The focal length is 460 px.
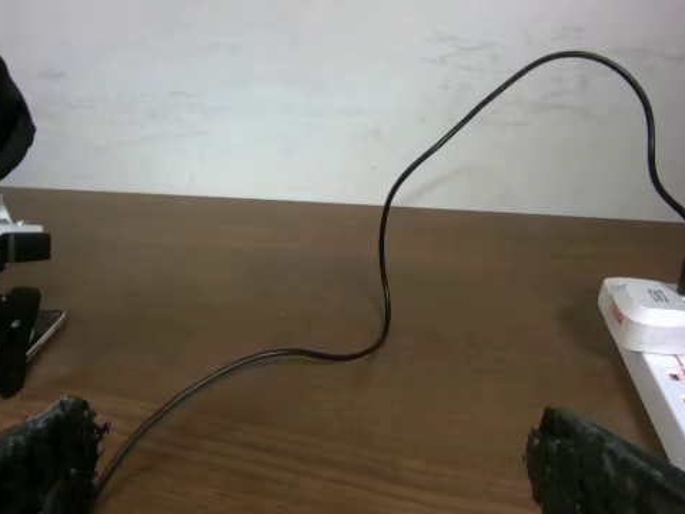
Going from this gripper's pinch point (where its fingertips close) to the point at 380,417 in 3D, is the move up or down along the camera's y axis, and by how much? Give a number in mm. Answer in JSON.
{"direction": "down", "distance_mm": 74}

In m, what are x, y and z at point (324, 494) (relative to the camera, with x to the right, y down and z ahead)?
(-0.010, 0.136, 0.264)

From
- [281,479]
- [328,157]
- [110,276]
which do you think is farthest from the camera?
[328,157]

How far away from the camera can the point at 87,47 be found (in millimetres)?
599

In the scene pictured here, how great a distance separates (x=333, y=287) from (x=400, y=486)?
0.713ft

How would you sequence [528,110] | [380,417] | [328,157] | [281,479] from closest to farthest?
1. [281,479]
2. [380,417]
3. [528,110]
4. [328,157]

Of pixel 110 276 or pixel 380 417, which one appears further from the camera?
pixel 110 276

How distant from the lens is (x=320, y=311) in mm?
422

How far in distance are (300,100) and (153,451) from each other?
444 millimetres

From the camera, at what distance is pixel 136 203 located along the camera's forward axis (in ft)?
2.158

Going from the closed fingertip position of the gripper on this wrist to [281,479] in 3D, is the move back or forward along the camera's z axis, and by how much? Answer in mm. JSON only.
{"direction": "forward", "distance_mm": 177}

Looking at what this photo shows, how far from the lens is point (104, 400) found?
32.7 centimetres

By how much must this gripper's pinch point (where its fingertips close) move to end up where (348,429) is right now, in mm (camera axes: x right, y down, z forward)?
(9, 79, 211)

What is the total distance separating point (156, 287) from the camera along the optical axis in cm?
45.9

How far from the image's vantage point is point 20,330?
0.312 m

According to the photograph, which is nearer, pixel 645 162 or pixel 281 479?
pixel 281 479

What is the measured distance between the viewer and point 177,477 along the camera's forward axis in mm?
273

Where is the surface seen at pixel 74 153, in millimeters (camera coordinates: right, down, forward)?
(-407, -157, 679)

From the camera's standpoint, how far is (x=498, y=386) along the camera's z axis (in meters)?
0.338

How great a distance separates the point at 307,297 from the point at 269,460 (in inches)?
7.12

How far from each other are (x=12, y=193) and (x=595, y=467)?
0.855 m

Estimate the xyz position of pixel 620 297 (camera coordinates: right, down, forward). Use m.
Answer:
(0.198, 0.029, 0.341)

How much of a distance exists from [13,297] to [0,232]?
64 mm

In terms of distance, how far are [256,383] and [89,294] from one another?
0.739 ft

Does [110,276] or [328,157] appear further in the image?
[328,157]

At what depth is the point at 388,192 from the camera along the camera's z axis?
0.623 metres

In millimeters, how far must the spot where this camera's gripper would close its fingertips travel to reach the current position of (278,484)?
203
